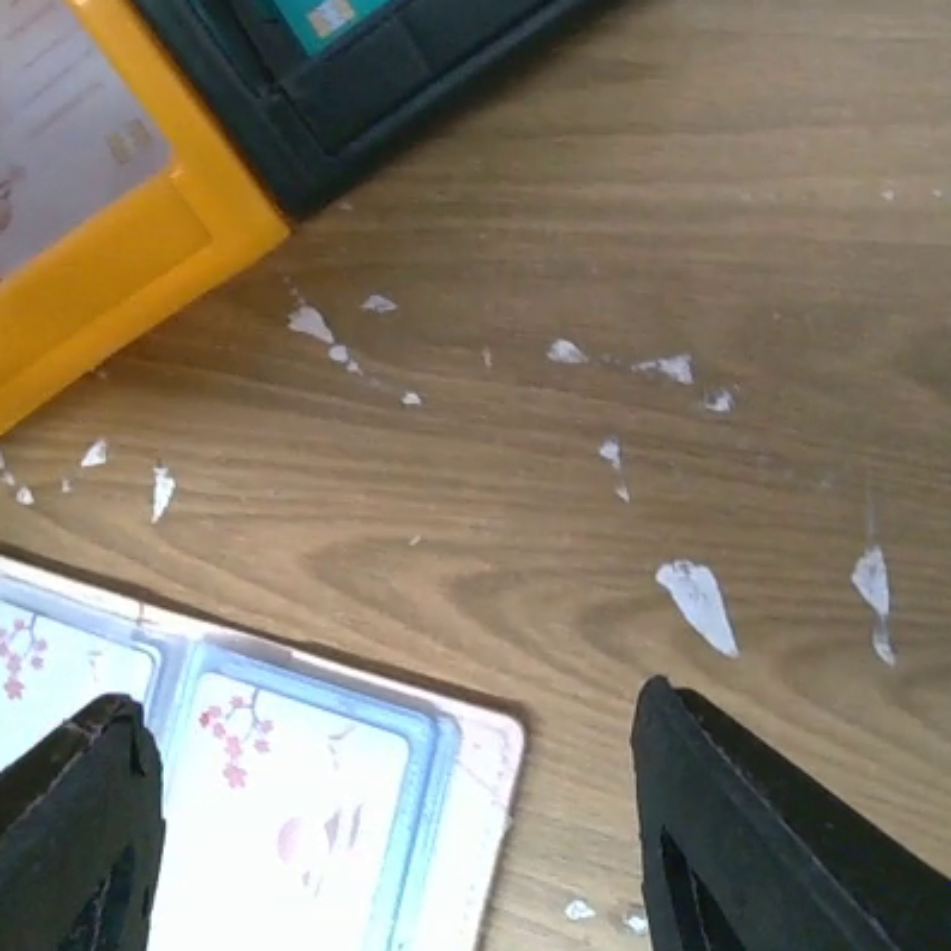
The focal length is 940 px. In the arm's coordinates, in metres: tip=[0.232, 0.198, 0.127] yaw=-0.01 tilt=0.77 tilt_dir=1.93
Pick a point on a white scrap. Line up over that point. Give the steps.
White scrap: at (690, 582)
Spot straight below the gripper: (577, 702)
Offset right in the picture ≈ 0.026 m
Offset up in the picture ≈ 0.025 m
Picture right, in the arm's axes = (cos(yaw), sin(yaw)) = (cos(-0.01), sin(-0.01)) = (1.000, -0.010)
Picture up, in the arm's axes = (-sin(yaw), cos(yaw)) = (0.010, 1.000)
Move = offset right × picture right + offset up × picture up = 0.026 × (1.000, -0.010) + 0.025 × (0.010, 1.000) = (0.026, 0.025) m
Target = tip + move = (0.232, 0.198) + (0.026, 0.025) = (0.258, 0.223) m
Distance to move = √(0.026² + 0.025²) = 0.036 m
Lined up before the move (within 0.02 m)? 0.036 ≥ 0.02, so no
